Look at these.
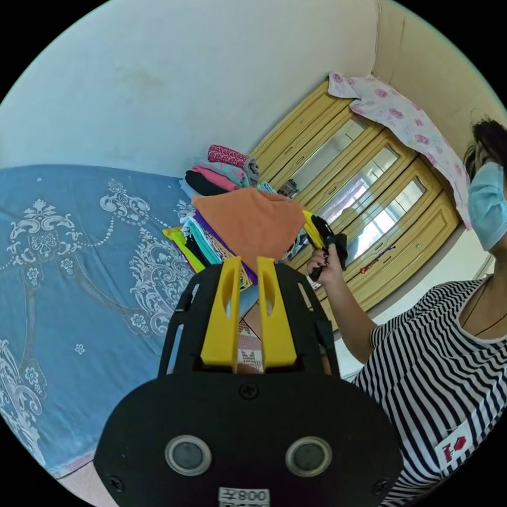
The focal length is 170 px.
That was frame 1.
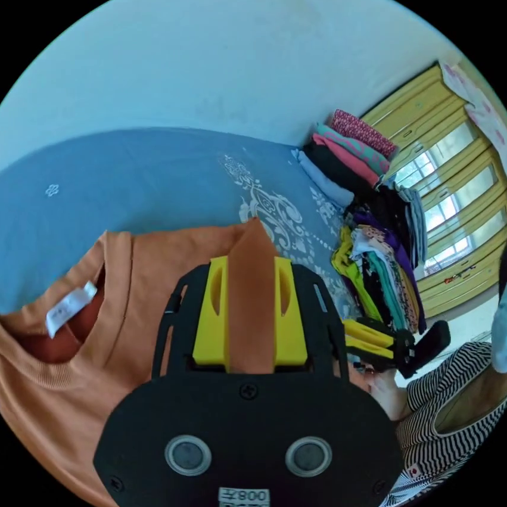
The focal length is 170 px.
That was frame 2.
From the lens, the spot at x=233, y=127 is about 0.62 meters away.
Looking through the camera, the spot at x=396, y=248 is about 0.49 meters away.
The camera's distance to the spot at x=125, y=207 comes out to 0.23 meters.
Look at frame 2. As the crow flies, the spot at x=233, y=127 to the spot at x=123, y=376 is 0.86 meters.
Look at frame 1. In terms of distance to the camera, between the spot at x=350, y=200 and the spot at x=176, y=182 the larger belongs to the spot at x=350, y=200.
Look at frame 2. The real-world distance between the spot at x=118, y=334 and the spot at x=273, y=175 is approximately 0.70 meters.
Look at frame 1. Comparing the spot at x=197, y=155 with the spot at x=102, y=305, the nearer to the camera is the spot at x=102, y=305.
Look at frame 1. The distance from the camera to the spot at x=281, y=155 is 1.76 meters.
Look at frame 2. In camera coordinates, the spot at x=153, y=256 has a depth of 0.21 meters.
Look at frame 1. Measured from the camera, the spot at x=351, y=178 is 1.56 meters away.
